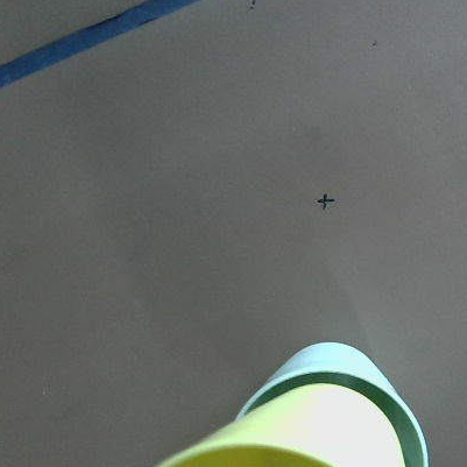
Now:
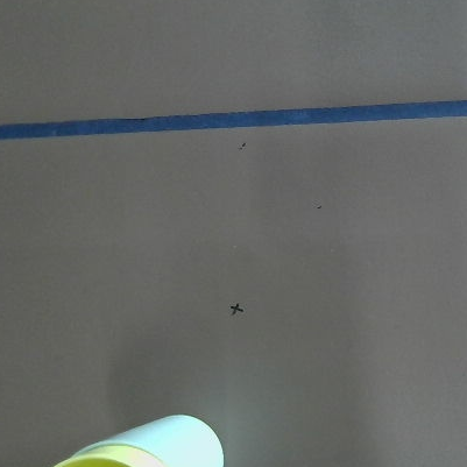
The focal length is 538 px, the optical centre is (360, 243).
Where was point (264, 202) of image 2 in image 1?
[307, 61]
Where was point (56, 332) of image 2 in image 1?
[120, 317]
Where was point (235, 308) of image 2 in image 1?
[324, 200]
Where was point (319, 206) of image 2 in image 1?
[374, 41]
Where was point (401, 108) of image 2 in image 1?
out of view
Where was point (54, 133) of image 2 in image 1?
[9, 78]
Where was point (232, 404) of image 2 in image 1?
[365, 311]
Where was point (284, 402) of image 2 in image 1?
[423, 283]
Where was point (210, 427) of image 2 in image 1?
[351, 347]
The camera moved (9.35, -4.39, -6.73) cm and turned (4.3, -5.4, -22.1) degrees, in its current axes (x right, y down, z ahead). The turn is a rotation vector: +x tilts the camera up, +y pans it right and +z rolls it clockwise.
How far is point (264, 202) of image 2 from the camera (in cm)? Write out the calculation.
In image 1: (307, 61)
Lens distortion: small
Corrected for the turn = (307, 61) rotated by (-4.3, 5.4, 22.1) degrees = (420, 107)
Disparity in x = 420 - 264 = 156 px
Pixels from centre = 420 - 360 = 60 px
Depth = (focal length * move right - pixels from centre * move ahead) / disparity = (538 * 9.35 - 60 * (-6.73)) / 156 = (5030.3 - (-403.8)) / 156 = 5434.1 / 156 = 34.8 cm
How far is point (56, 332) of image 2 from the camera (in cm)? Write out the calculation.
In image 1: (120, 317)
Lens distortion: small
Corrected for the turn = (120, 317) rotated by (-4.3, 5.4, 22.1) degrees = (159, 270)
Disparity in x = 159 - 56 = 103 px
Pixels from centre = 159 - 360 = -201 px
Depth = (focal length * move right - pixels from centre * move ahead) / disparity = (538 * 9.35 - (-201) * (-6.73)) / 103 = (5030.3 - 1352.73) / 103 = 3677.57 / 103 = 35.7 cm
